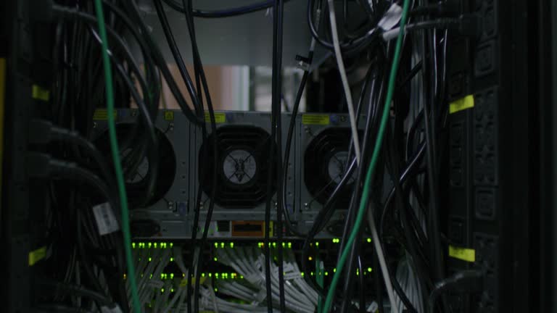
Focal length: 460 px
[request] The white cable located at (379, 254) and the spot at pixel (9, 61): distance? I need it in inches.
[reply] 17.9 inches.
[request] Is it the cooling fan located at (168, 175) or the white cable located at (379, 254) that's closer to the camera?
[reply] The white cable.
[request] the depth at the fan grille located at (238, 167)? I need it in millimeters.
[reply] 683 millimeters.
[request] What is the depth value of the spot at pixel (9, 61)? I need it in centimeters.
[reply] 47.6 centimeters.
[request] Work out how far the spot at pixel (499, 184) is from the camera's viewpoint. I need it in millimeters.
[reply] 497 millimeters.
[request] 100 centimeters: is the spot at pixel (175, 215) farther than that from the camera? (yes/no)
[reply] No.
